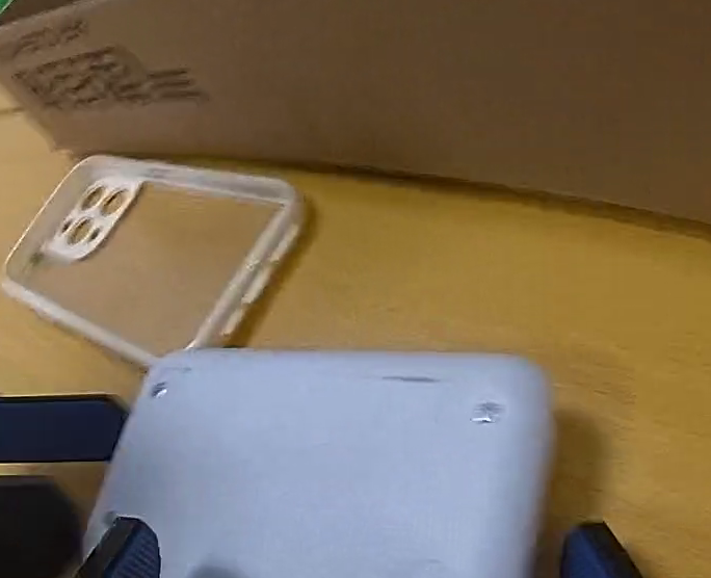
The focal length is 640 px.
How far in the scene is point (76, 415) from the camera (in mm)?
161

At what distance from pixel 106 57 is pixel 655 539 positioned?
223mm

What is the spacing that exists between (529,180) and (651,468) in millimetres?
80

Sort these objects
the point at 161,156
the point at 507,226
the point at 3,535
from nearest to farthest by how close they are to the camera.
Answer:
1. the point at 3,535
2. the point at 507,226
3. the point at 161,156

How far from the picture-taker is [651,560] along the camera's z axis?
107 mm

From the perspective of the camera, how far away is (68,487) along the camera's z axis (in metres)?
0.184

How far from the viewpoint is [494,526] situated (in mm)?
102

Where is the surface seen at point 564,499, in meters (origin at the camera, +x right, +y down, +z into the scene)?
(0.044, 0.043, 0.122)

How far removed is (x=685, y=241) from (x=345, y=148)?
0.103m

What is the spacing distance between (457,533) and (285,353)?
0.202 feet

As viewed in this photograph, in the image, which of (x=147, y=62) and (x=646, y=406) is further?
(x=147, y=62)

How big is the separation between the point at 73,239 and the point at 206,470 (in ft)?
0.583

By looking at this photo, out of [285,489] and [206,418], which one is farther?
[206,418]

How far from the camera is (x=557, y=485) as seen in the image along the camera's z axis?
125 mm

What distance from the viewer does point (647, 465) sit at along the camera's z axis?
119 millimetres

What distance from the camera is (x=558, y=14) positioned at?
0.365 feet

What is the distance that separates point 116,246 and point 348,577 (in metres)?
0.184

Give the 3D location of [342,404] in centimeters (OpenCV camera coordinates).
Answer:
(-0.3, 2.4, 13.0)

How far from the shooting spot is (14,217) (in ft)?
1.052

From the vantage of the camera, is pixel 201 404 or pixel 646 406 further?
pixel 201 404

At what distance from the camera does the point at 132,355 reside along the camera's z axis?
0.196 metres

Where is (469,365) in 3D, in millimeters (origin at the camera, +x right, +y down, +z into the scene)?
(22, 15, 123)

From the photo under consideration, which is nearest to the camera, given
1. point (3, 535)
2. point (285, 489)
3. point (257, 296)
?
point (3, 535)
